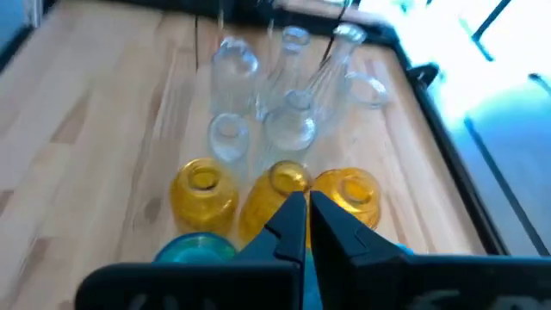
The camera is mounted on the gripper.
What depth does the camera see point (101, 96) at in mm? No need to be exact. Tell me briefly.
The depth is 427 mm.
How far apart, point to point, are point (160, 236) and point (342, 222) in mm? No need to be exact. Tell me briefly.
It comes to 310 mm.
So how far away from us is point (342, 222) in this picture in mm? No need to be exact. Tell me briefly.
Close to 77 mm.
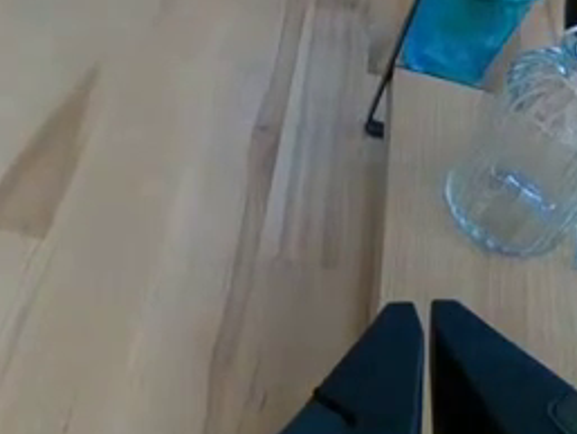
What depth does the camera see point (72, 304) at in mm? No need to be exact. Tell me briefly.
The depth is 320 mm.
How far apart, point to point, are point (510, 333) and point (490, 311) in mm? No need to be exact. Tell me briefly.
It comes to 12 mm.
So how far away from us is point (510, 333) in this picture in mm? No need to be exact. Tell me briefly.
Close to 302 mm.
